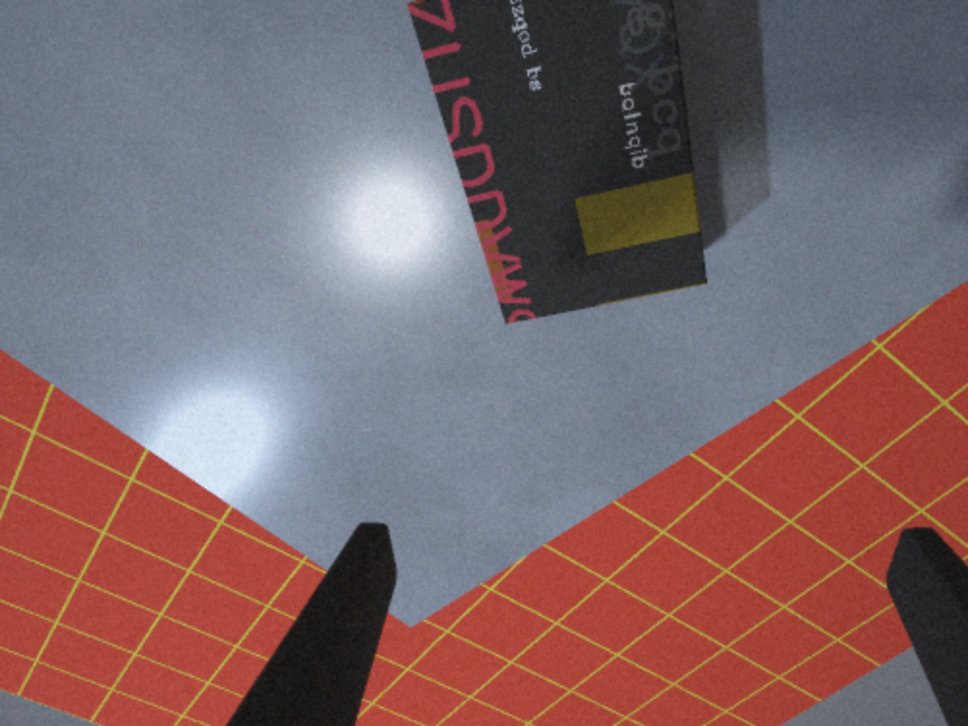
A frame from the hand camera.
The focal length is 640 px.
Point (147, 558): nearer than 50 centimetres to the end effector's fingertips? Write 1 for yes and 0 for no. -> 1
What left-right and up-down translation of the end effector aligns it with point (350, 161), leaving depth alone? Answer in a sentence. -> Getting the TCP in line with point (350, 161) takes 7.9 centimetres left and 4.4 centimetres up.
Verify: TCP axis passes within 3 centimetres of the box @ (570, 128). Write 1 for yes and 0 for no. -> 0
